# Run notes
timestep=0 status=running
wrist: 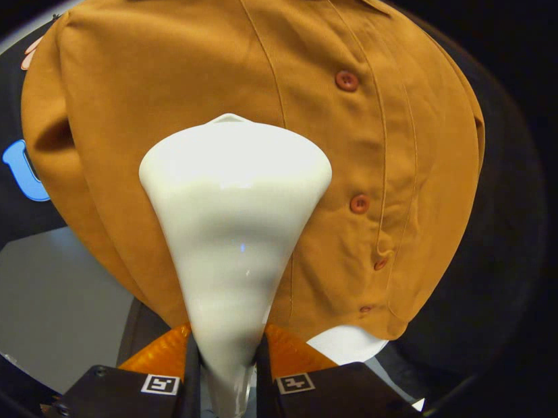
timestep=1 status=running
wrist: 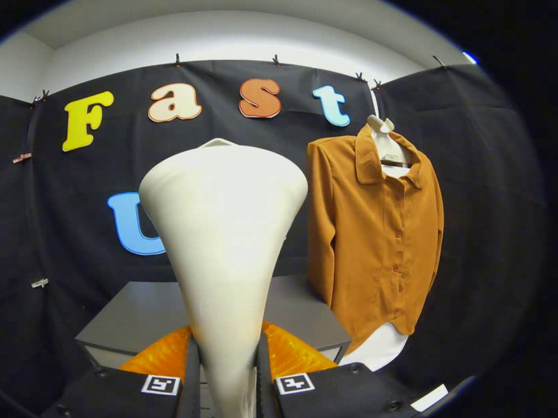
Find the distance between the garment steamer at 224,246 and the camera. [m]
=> 0.095m
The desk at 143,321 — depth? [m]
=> 0.332m
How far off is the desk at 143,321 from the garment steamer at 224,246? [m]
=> 0.417m
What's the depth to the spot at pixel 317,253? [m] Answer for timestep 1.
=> 0.479m
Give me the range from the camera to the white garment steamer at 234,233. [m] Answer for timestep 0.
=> 0.099m
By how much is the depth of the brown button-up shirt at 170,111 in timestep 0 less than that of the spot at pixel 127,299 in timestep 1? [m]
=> 0.303m
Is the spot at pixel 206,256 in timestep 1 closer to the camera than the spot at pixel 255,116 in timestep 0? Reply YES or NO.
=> YES
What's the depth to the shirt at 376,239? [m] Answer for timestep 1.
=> 0.474m
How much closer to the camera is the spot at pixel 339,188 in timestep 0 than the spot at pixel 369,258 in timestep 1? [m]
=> 0.320m
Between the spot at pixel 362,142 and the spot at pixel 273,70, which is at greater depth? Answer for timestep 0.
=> The spot at pixel 362,142
